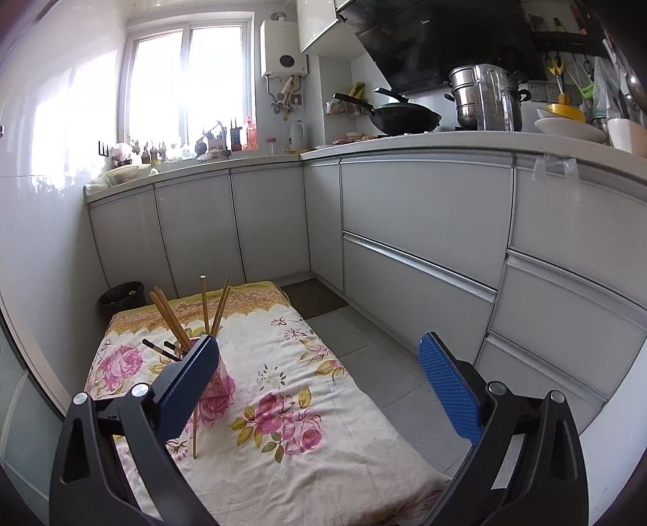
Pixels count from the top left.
Between the spot at pixel (359, 358) and the spot at pixel (415, 362), how far is it (cm)? A rough figure will do.
22

Estimate the camera's range to the spot at pixel (305, 160). Answer in cm. A rough figure will do.
124

Tell me the distance between the camera and the spot at pixel (221, 140). Answer in cm. A rough figure will do.
149

Checking: how far is the spot at pixel (441, 96) from my camera right now (cm)? A rough figure will do.
93

Is the spot at pixel (415, 362) more than 70 centimetres from where the picture was taken? (Y/N)
Y

Which is farther from the spot the photo was taken from, the spot at pixel (359, 358) or the spot at pixel (319, 395)?
spot at pixel (359, 358)

